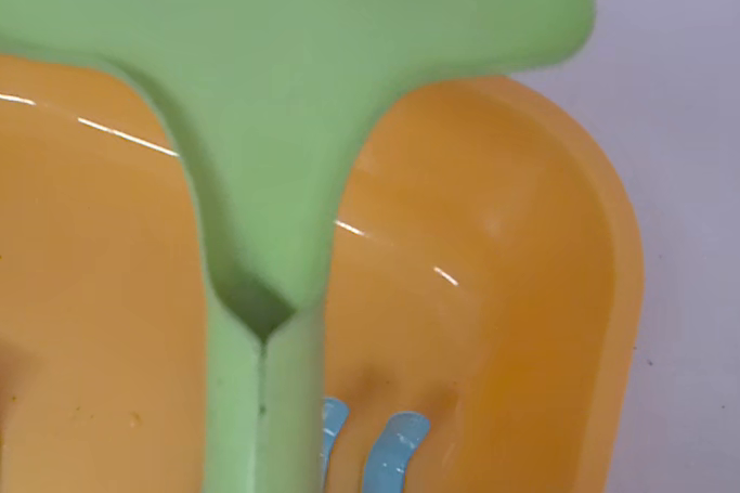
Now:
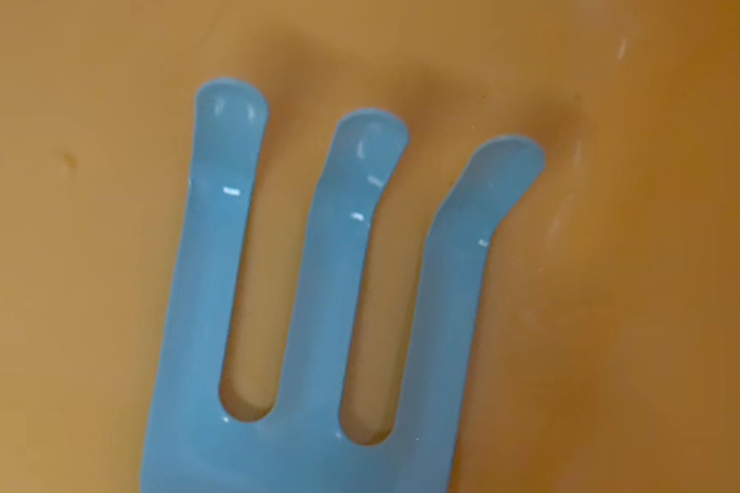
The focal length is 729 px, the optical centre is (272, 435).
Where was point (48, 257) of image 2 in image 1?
[121, 479]
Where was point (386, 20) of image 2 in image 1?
[336, 339]
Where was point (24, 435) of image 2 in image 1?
out of view
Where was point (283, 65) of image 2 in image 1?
hidden
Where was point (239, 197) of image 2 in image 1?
hidden
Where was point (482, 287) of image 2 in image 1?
out of view
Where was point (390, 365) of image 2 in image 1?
out of view
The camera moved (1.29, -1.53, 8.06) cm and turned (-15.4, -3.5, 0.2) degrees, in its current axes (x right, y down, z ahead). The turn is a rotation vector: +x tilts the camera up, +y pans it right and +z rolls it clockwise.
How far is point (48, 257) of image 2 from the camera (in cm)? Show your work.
Same point in image 1: (121, 479)
Lens distortion: small, but non-square pixels can throw off triangulation
Estimated depth ≈ 15.6 cm
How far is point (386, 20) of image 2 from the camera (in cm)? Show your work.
Same point in image 1: (336, 339)
Lens distortion: small, but non-square pixels can throw off triangulation
Estimated depth ≈ 15.6 cm
